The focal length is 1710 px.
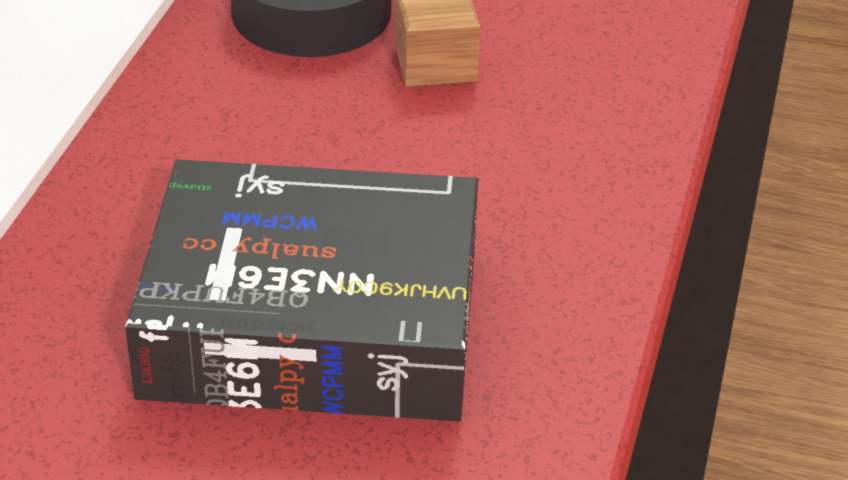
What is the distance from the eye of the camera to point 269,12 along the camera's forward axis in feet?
1.924

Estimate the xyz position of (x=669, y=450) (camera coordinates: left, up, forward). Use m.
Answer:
(-0.201, -0.173, 1.405)

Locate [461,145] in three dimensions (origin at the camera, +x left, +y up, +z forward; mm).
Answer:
(-12, 31, 558)

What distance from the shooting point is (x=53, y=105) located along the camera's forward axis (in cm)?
56.1

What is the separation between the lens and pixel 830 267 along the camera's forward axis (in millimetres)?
1934

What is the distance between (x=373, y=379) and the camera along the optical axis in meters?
0.456

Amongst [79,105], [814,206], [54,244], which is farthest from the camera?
[814,206]

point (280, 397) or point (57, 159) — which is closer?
point (280, 397)

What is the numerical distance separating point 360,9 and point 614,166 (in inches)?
4.22

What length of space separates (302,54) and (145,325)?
171 millimetres

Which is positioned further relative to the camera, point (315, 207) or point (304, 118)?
point (304, 118)

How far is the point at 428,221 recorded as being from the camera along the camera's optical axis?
484mm

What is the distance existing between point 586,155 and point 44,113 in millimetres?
177

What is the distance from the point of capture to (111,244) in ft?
1.698

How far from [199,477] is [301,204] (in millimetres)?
86

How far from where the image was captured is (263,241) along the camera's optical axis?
476 mm

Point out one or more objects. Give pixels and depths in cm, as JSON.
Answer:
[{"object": "cube", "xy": [437, 41], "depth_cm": 57.1}]

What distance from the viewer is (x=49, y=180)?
1.773ft
